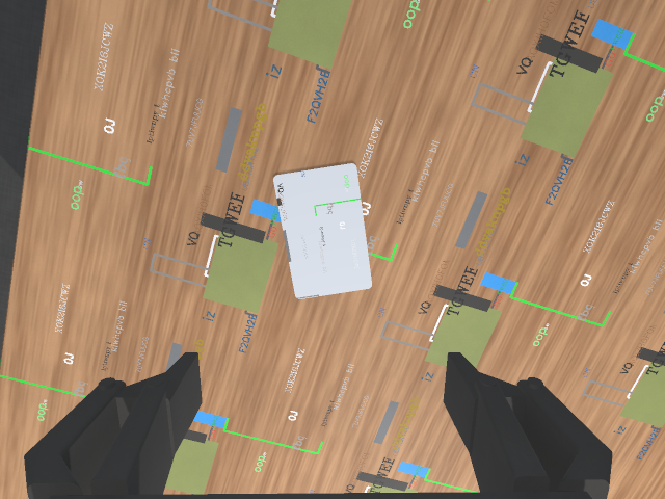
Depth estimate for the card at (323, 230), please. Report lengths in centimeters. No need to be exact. Close to 25 cm.
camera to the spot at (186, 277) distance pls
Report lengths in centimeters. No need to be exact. Roughly 26 cm.
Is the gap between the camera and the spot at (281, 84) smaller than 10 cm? no
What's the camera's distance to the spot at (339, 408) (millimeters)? It's roughly 287 mm from the lens.
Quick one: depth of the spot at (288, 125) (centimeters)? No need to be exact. 23 cm.
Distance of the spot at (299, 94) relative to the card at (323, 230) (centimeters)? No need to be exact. Around 9 cm.
